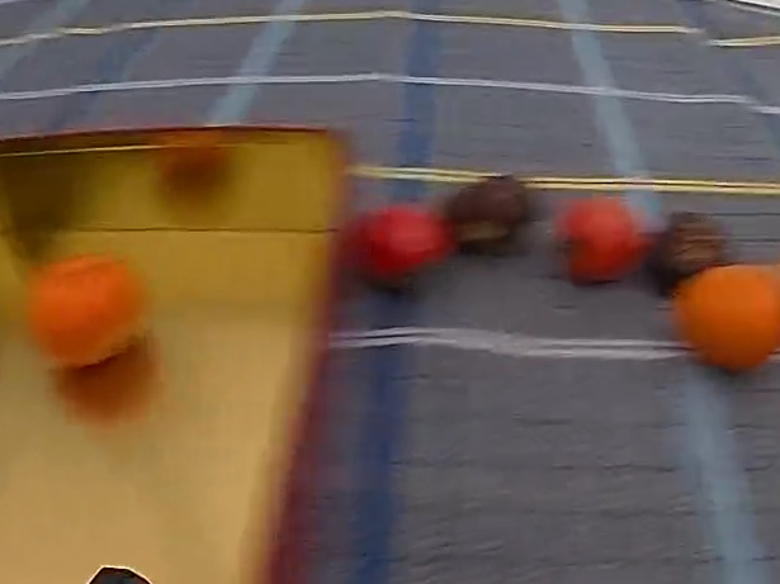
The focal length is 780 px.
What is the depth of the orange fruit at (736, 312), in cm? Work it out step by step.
Physical size ≈ 3.7 cm
Opposite edges: (727, 265), (748, 369)
Size in pixels = √((748 - 727)² + (369 - 265)²) = 106 px
Depth = focal length × physical size / size in pixels = 780 × 3.7 / 106 = 27.2 cm
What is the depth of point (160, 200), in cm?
29.5
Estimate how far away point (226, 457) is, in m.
0.227
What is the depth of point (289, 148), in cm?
28.1
